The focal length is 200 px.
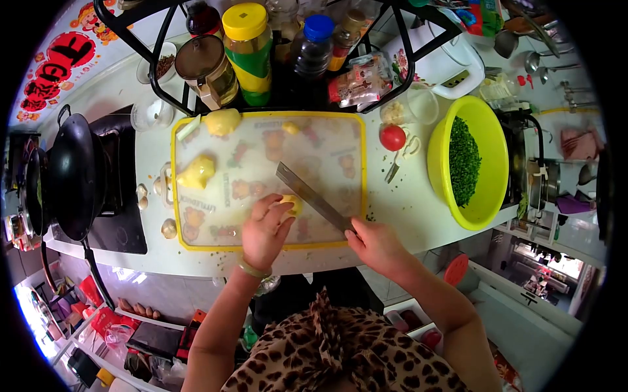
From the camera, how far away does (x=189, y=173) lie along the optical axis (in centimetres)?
34.3

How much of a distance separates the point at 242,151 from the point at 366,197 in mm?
289

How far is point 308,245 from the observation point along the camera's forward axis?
435 mm

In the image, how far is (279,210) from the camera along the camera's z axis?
338mm

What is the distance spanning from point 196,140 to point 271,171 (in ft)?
0.592

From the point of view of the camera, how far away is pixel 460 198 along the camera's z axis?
1.525 feet

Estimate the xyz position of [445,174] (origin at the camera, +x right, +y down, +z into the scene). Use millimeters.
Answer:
(296, -43, 348)

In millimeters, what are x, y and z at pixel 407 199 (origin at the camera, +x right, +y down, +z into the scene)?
(265, 12, 477)

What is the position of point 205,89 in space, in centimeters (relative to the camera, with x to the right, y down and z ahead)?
(-15.5, -16.4, 25.3)

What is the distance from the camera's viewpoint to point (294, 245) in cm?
43.3

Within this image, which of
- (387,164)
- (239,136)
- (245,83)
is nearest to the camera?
(245,83)

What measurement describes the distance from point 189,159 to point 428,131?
0.596 m

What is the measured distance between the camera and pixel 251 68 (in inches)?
9.34

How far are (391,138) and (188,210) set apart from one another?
0.482 metres

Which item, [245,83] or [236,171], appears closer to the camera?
[245,83]

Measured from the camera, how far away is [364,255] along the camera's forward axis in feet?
1.005

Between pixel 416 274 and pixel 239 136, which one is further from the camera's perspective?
pixel 239 136

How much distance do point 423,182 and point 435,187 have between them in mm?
43

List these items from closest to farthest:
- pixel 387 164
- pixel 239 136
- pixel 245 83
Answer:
pixel 245 83 < pixel 239 136 < pixel 387 164

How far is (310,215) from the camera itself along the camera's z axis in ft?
1.423

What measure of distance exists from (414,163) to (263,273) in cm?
43.8

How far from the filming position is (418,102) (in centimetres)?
43.3

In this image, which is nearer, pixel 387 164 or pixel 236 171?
pixel 236 171
